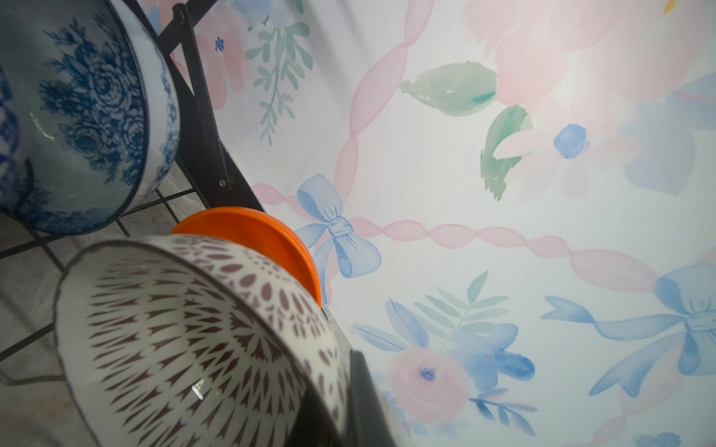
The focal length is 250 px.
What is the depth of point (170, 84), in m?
0.121
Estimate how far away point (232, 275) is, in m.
0.065
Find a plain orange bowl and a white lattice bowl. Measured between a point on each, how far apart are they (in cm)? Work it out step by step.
Plain orange bowl: pixel (247, 227), depth ~ 15.8 cm
White lattice bowl: pixel (197, 342), depth ~ 12.5 cm
Difference across the image ~ 5.5 cm
Depth difference = 15.8 - 12.5 = 3.3 cm
Total distance = sqrt(difference across the image**2 + depth difference**2) = sqrt(5.5**2 + 3.3**2) = 6.4 cm
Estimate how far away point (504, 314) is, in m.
0.320
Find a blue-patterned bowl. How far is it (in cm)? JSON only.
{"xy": [80, 58], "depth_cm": 14.0}
